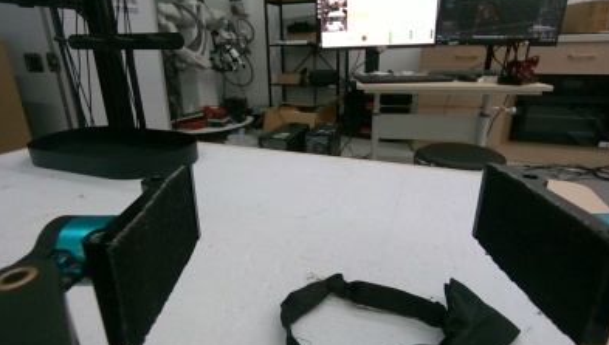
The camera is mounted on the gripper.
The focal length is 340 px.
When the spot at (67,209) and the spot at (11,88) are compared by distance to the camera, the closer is the spot at (67,209).
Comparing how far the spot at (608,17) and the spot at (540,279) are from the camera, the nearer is the spot at (540,279).
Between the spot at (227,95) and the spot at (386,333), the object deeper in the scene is the spot at (227,95).
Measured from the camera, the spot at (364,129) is 3.10 m away.
